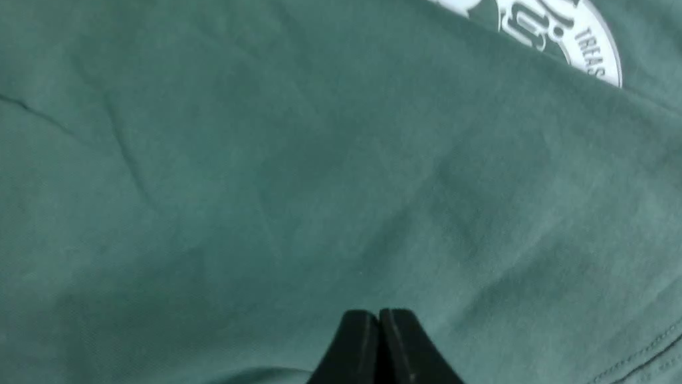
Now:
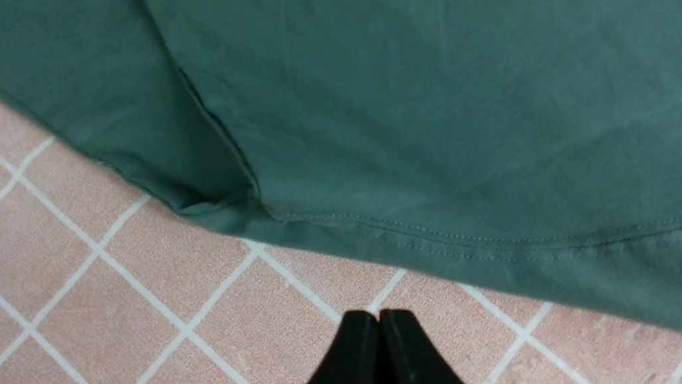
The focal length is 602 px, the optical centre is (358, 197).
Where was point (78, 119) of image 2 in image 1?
out of view
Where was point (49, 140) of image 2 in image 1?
out of view
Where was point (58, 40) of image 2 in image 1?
out of view
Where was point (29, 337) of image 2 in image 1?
out of view
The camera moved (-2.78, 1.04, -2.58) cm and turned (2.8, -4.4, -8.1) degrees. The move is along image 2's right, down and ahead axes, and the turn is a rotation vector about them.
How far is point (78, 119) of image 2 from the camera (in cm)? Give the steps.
Match in image 1: out of view, so can't triangulate
Depth by eye ≈ 25.0 cm
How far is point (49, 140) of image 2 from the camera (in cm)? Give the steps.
Match in image 1: out of view, so can't triangulate
Depth by eye ≈ 25.4 cm
